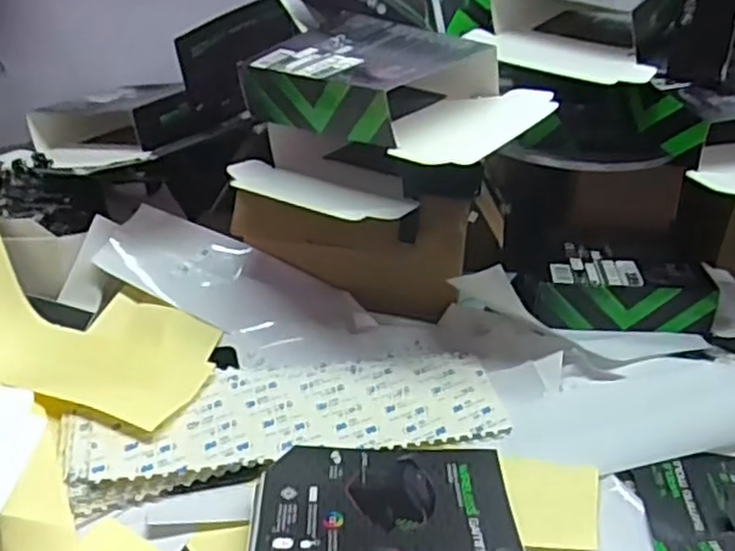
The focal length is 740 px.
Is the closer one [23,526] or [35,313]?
[23,526]

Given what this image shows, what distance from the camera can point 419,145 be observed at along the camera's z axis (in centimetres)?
60.0

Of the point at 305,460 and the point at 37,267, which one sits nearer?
the point at 305,460

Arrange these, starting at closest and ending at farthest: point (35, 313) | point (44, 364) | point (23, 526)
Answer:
1. point (23, 526)
2. point (44, 364)
3. point (35, 313)

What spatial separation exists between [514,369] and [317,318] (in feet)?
0.67

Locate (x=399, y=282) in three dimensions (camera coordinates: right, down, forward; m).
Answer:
(0.032, 0.007, 0.731)

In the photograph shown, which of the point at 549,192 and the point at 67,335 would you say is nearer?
the point at 67,335

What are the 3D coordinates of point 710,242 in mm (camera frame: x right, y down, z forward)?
(425, -41, 900)

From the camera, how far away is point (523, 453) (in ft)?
2.06

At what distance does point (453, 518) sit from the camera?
0.52 m

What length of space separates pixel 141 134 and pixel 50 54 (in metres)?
0.29

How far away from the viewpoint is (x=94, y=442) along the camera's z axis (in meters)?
0.59

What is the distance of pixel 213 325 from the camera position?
0.74 metres

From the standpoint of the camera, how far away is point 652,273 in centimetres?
77.5

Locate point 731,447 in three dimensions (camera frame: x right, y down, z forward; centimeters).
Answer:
(31.4, 14.8, 62.4)

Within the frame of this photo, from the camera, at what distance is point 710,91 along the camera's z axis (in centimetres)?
71.0

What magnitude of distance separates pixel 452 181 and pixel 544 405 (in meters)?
0.22

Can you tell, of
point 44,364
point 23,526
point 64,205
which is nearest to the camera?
point 23,526

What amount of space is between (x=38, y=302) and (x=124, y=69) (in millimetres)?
490

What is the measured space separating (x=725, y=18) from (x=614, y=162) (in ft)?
0.60

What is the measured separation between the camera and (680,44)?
73.3cm

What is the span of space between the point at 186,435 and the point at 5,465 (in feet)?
0.59

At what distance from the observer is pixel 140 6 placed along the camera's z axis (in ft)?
3.55
